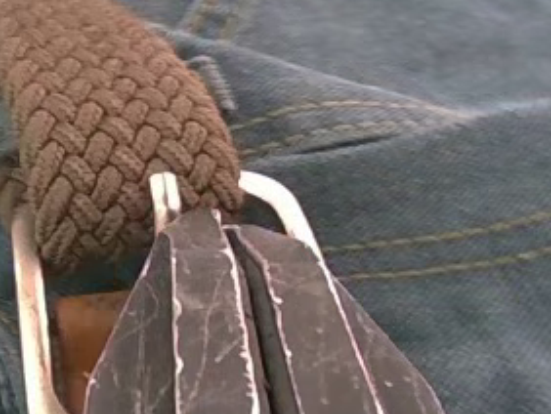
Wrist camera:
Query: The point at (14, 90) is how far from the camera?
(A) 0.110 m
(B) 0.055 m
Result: (A) 0.110 m
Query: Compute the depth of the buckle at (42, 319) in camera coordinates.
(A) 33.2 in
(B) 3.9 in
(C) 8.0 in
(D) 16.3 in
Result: (B) 3.9 in
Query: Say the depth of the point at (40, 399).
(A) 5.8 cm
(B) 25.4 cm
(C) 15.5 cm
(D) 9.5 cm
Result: (D) 9.5 cm
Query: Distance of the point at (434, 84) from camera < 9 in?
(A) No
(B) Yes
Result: (B) Yes
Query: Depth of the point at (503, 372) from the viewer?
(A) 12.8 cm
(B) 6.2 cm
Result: (A) 12.8 cm
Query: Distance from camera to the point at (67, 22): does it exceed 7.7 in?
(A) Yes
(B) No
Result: (B) No
